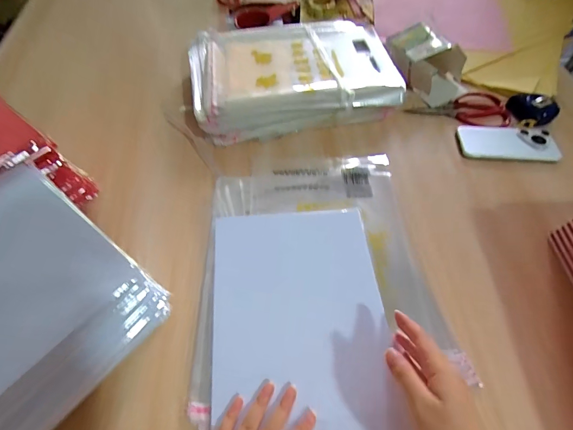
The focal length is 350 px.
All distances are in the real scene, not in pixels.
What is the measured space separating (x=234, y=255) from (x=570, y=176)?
0.563m

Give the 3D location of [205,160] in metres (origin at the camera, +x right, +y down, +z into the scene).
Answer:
(-0.135, -0.091, 0.580)

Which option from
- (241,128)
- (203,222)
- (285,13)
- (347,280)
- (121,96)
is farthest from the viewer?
(285,13)

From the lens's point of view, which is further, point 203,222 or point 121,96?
point 121,96

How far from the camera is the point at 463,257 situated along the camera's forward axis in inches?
18.54

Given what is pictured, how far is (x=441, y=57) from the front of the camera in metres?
0.683

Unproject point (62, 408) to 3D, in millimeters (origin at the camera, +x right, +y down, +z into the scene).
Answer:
(-196, 169, 304)

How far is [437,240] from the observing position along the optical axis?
484mm

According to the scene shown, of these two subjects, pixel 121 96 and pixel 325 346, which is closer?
pixel 325 346

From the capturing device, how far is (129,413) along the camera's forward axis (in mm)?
370

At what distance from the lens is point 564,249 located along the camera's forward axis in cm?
47.2

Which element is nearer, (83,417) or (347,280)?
(83,417)

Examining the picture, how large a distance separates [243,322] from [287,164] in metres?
0.273

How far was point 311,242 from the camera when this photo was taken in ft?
1.608

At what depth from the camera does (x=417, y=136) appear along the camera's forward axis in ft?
2.061

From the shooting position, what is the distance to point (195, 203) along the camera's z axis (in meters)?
0.536

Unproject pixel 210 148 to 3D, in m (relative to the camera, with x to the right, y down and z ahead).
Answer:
(-0.130, -0.114, 0.597)

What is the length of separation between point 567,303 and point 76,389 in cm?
56.6

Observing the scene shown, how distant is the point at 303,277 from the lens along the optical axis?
45.9 centimetres

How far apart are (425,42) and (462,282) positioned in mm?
469

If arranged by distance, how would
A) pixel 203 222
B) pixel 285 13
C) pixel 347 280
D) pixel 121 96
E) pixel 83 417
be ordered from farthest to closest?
pixel 285 13, pixel 121 96, pixel 203 222, pixel 347 280, pixel 83 417

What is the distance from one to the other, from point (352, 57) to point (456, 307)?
484 mm

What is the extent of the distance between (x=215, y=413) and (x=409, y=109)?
601 millimetres
